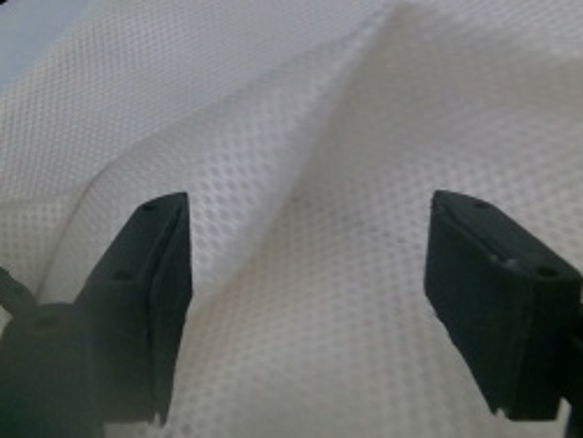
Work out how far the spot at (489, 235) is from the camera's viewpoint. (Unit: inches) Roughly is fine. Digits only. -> 3
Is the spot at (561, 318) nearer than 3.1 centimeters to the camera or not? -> nope
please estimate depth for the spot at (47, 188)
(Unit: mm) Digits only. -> 225
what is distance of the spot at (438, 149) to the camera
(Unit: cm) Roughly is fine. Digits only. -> 18
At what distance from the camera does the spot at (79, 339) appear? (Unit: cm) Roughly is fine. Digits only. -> 6
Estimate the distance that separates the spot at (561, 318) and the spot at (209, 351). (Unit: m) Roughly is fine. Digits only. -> 0.11
